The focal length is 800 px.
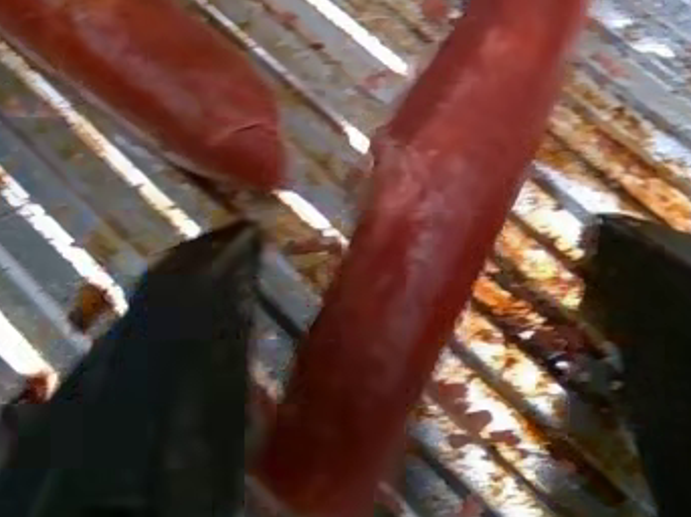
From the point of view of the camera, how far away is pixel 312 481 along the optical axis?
0.320ft

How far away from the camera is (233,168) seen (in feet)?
0.346

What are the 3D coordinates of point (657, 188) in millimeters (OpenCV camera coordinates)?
(44, -10, 109)

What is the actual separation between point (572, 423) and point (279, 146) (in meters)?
0.052

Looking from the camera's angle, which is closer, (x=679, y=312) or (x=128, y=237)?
(x=679, y=312)

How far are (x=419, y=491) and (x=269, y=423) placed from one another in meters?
0.020

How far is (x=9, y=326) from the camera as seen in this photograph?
10.9 centimetres

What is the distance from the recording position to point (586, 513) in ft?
0.324

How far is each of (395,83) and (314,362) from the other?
0.043m

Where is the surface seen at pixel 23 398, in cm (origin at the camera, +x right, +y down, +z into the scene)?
(-4.1, 1.8, 10.6)

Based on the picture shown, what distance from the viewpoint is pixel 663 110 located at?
112 mm

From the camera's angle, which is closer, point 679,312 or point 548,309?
point 679,312

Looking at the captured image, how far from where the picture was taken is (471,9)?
111 mm

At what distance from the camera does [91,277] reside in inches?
4.35

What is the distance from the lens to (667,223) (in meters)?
0.108

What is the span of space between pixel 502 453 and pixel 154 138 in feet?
0.199

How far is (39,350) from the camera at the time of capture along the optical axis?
0.108m

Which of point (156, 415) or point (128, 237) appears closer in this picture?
point (156, 415)

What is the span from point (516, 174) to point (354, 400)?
3.5cm

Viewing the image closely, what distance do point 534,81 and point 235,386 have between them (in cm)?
5.4

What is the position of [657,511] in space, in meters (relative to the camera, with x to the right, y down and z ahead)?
(0.035, 0.028, 0.091)
